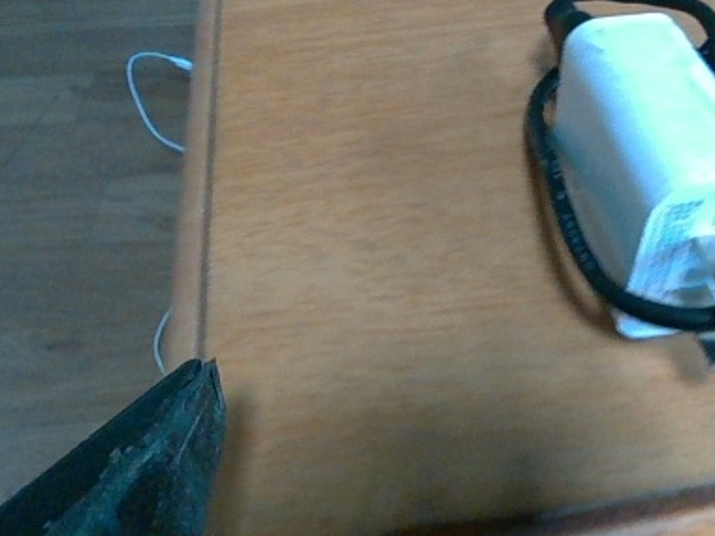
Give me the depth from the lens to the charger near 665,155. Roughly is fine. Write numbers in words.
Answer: eleven centimetres
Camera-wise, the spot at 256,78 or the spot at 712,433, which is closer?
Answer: the spot at 712,433
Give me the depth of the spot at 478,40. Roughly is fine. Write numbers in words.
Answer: nineteen centimetres
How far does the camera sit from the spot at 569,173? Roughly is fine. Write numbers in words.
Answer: thirteen centimetres
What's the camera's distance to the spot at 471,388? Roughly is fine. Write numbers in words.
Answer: twelve centimetres
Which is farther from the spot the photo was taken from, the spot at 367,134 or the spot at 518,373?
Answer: the spot at 367,134
